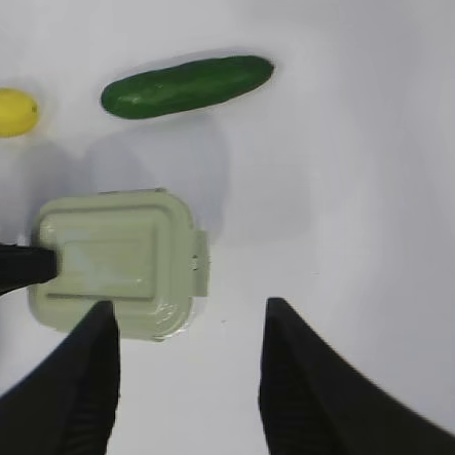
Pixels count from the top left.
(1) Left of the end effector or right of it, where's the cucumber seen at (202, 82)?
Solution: right
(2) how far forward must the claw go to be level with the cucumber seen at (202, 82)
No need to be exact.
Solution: ~40 cm
